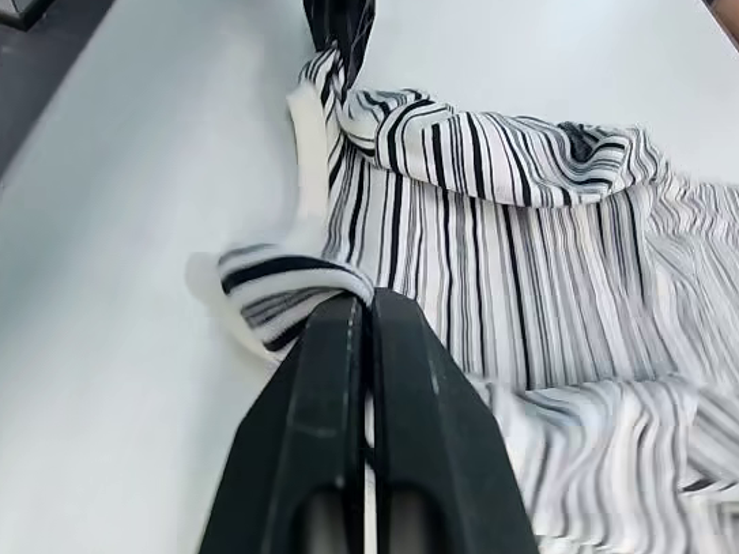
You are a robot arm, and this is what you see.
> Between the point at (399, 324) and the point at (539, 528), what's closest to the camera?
point at (399, 324)
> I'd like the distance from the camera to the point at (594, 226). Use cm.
26.0
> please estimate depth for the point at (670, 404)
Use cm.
18.6
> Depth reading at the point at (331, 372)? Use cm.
6.5
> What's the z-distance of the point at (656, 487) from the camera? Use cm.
17.6
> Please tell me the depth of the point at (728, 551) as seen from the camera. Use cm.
17.9
